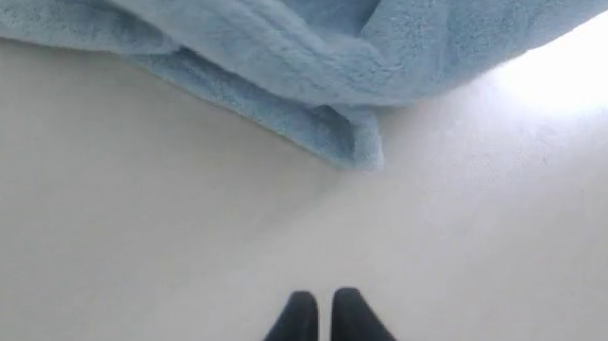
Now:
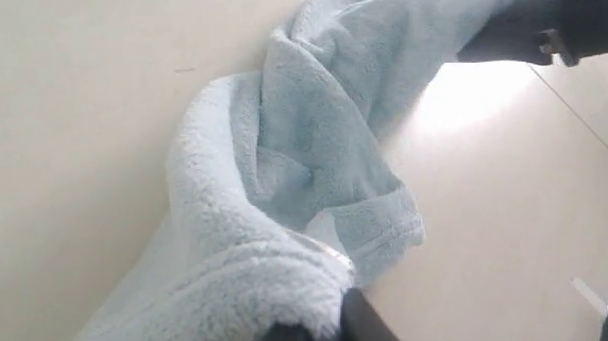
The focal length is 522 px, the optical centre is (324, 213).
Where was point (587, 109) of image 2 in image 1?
out of view
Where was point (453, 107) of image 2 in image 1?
out of view
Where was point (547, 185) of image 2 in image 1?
out of view
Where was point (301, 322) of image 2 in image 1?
moved
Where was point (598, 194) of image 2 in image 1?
out of view
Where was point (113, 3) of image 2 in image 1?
out of view
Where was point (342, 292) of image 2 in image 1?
moved
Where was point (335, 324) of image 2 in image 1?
moved
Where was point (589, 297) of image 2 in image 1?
out of view
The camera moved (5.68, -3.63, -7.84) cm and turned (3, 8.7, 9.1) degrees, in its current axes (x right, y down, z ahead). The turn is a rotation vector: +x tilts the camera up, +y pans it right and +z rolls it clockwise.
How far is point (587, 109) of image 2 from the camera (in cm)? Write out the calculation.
Match in image 1: out of view, so can't triangulate
Estimated depth: about 75.9 cm
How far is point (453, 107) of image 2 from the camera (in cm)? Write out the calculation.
Match in image 1: out of view, so can't triangulate
Estimated depth: about 58.8 cm
